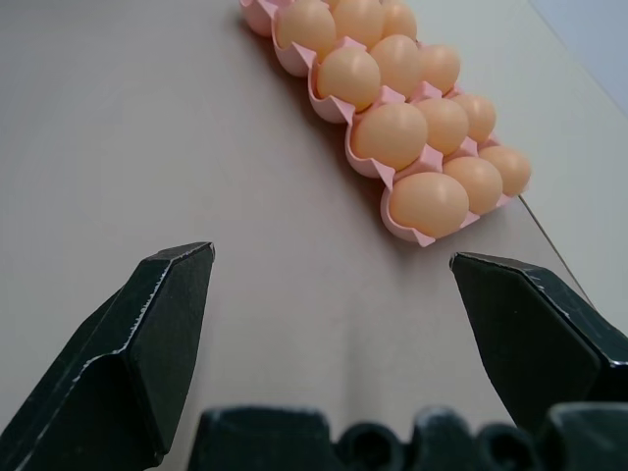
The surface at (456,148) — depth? Approx. 0.254 m.
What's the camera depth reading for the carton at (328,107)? Approx. 0.234 m.
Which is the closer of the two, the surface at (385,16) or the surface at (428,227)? The surface at (428,227).
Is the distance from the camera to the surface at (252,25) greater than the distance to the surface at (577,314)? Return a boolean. True
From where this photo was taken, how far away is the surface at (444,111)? Approx. 0.243 m.
